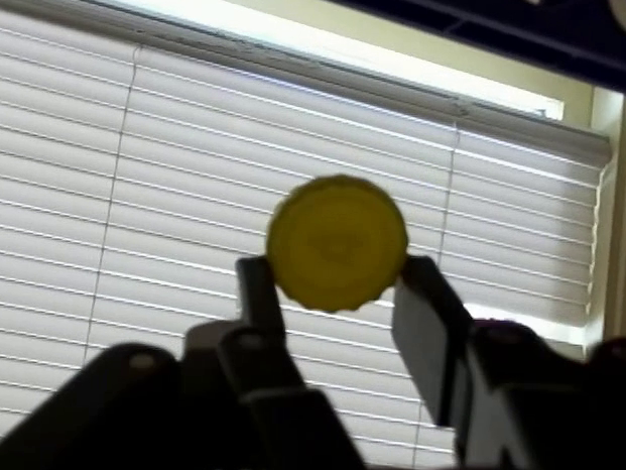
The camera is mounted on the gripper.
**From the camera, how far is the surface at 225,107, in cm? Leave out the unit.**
67.2

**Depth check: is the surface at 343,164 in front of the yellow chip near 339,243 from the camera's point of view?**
No

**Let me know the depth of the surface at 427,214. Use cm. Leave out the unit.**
74.2

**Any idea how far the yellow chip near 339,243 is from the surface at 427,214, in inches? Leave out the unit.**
23.2

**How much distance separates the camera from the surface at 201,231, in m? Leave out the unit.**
0.655

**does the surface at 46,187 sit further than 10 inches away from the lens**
Yes

